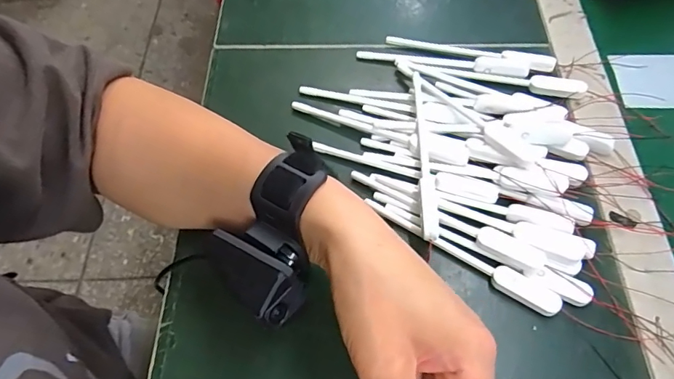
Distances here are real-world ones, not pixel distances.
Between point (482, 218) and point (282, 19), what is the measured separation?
0.261m

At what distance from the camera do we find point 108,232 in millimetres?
1150

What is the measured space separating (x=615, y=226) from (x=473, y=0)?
25.3 centimetres

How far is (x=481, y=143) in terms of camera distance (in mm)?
335

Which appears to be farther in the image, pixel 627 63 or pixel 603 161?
pixel 627 63

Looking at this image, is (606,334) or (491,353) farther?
(606,334)

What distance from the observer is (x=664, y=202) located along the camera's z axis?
1.056ft

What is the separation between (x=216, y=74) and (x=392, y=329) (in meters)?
0.291

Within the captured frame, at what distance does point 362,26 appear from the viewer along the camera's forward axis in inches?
16.90

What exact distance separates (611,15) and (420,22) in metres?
0.220

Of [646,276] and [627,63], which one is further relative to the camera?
[627,63]

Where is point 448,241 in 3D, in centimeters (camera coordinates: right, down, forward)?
(7.7, 3.6, 31.3)

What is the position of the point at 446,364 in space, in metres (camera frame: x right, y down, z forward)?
(0.051, 0.081, 0.209)

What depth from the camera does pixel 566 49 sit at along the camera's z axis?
15.75 inches

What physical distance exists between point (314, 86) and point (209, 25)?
4.156ft

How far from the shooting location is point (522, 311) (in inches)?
11.40

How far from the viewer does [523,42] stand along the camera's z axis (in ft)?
1.343

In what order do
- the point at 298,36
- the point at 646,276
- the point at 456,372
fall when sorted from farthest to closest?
1. the point at 298,36
2. the point at 646,276
3. the point at 456,372

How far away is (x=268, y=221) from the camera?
0.856ft

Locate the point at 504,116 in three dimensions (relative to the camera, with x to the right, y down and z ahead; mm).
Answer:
(128, -56, 350)

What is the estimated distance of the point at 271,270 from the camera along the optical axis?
0.239 meters

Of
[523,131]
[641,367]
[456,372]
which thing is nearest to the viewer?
[456,372]

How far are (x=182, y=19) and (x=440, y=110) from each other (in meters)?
1.387
